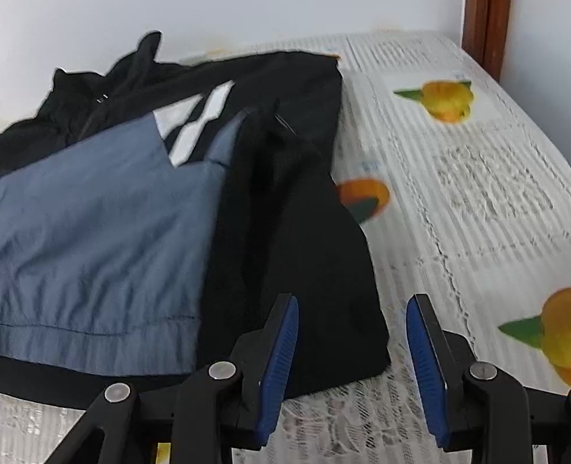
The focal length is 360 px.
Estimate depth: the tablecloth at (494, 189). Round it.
It's 21 cm away.
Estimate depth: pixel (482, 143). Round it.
It's 24 cm away.
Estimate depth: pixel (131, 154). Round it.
It's 28 cm away.
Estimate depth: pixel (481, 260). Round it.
It's 18 cm away.
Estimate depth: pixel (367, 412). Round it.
It's 14 cm away.
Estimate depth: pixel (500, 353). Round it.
It's 14 cm away.
